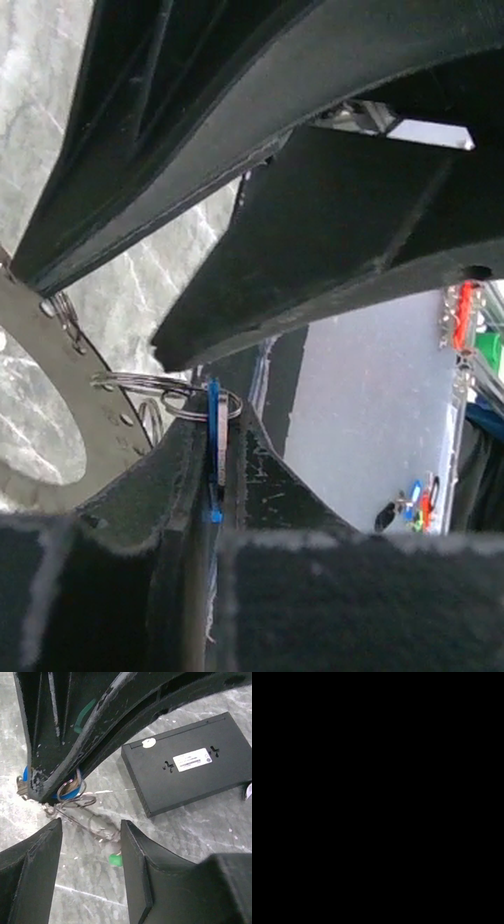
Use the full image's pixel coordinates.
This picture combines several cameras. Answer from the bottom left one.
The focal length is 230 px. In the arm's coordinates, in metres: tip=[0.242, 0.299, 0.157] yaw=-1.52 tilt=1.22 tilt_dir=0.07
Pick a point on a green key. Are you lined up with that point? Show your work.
Green key: pixel (114, 859)
Where the gripper would land if it went straight down: (101, 851)
Offset right in the picture ≈ 0.017 m
Offset up in the picture ≈ -0.011 m
Picture right, in the arm's axes = (cos(yaw), sin(yaw)) = (cos(-1.52), sin(-1.52)) = (0.051, -0.999)
Picture up, in the arm's axes = (-sin(yaw), cos(yaw)) = (0.999, 0.051)
Move = offset right * picture right + offset up * picture up = 0.017 * (0.051, -0.999) + (-0.011) * (0.999, 0.051) = (-0.010, -0.018) m
New position = tip + move = (0.242, 0.299) + (-0.010, -0.018) = (0.232, 0.281) m
Length of the move = sqrt((-0.010)^2 + (-0.018)^2) = 0.021 m
Lined up (within 0.02 m)? 0.021 >= 0.02, so no
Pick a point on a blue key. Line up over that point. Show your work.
Blue key: pixel (69, 794)
Where the gripper would land if it went straight down: (101, 851)
Offset right in the picture ≈ -0.009 m
Offset up in the picture ≈ 0.010 m
Picture right, in the arm's axes = (cos(yaw), sin(yaw)) = (cos(-1.52), sin(-1.52)) = (0.051, -0.999)
Picture up, in the arm's axes = (-sin(yaw), cos(yaw)) = (0.999, 0.051)
Move = offset right * picture right + offset up * picture up = -0.009 * (0.051, -0.999) + 0.010 * (0.999, 0.051) = (0.010, 0.010) m
New position = tip + move = (0.242, 0.299) + (0.010, 0.010) = (0.252, 0.309) m
Length of the move = sqrt(0.010^2 + 0.010^2) = 0.014 m
Already lined up (within 0.02 m)? 0.014 < 0.02, so yes
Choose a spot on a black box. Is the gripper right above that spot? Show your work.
Black box: pixel (194, 761)
Where the gripper would land if it went straight down: (101, 851)
Offset right in the picture ≈ 0.122 m
Offset up in the picture ≈ 0.109 m
Picture right, in the arm's axes = (cos(yaw), sin(yaw)) = (cos(-1.52), sin(-1.52)) = (0.051, -0.999)
Picture up, in the arm's axes = (-sin(yaw), cos(yaw)) = (0.999, 0.051)
Move = offset right * picture right + offset up * picture up = 0.122 * (0.051, -0.999) + 0.109 * (0.999, 0.051) = (0.115, -0.116) m
New position = tip + move = (0.242, 0.299) + (0.115, -0.116) = (0.357, 0.183) m
Length of the move = sqrt(0.115^2 + (-0.116)^2) = 0.163 m
Lined up (within 0.02 m)? 0.163 >= 0.02, so no
